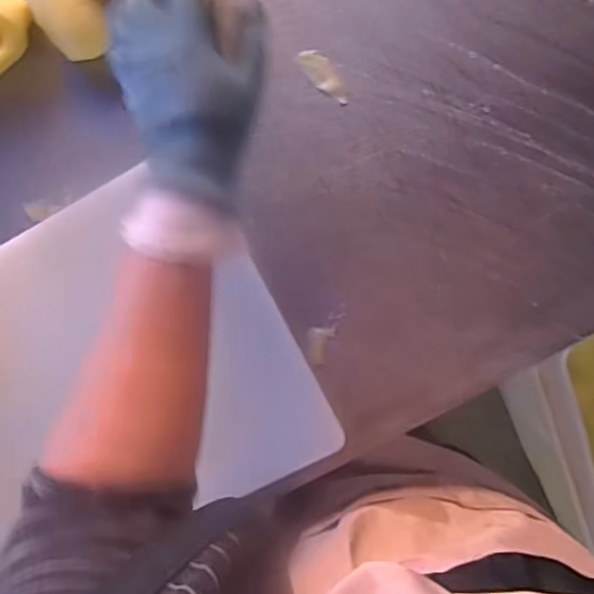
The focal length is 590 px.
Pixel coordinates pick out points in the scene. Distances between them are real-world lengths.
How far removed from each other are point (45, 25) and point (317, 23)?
0.687 ft

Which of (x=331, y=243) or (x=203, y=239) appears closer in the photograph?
(x=203, y=239)

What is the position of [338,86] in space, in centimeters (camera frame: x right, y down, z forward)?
(3.0, -15.9, 42.8)

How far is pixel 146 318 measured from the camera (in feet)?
1.04

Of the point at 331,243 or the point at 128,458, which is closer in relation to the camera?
the point at 128,458

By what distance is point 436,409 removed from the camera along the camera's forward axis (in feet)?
1.47

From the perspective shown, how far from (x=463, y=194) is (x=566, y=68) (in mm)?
112

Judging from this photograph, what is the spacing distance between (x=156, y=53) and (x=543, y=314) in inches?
12.36

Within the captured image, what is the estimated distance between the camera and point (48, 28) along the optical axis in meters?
0.42

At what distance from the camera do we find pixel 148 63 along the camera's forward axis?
1.027ft

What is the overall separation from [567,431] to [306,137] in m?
0.38

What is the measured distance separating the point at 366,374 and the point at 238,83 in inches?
9.10

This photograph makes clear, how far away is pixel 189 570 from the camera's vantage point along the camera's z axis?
215mm

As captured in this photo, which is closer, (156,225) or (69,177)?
(156,225)

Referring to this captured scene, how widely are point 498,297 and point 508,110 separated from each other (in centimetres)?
13.3

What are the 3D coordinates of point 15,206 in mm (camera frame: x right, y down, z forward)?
(-232, -76, 465)

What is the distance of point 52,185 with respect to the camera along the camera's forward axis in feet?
1.51

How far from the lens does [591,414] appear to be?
31.77 inches

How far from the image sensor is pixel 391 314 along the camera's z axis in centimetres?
44.3

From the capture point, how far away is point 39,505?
11.70 inches

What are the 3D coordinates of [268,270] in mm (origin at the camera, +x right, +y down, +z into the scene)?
(-23, -23, 439)
